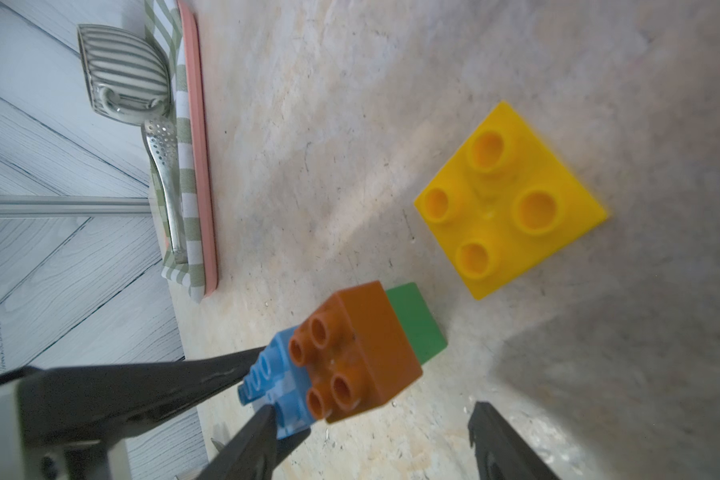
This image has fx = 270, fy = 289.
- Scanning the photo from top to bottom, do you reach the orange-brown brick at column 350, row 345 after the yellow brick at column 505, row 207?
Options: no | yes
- yes
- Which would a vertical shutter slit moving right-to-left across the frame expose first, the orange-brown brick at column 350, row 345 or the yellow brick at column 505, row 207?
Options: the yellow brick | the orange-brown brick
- the yellow brick
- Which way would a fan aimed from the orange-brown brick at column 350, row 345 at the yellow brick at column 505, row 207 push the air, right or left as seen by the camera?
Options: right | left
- right
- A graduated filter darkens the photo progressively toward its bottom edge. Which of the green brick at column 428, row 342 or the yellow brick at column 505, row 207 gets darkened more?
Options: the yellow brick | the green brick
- the green brick
